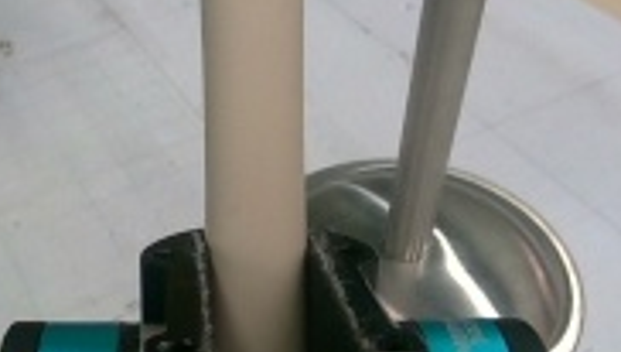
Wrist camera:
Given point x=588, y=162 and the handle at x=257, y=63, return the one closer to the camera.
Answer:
the handle at x=257, y=63
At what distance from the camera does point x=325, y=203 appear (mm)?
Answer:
365 millimetres
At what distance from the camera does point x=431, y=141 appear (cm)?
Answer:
27.7 centimetres
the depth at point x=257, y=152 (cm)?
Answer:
8.6 centimetres
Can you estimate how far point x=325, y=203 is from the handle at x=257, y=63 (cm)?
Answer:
28.3 centimetres
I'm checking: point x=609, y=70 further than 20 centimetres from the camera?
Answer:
yes
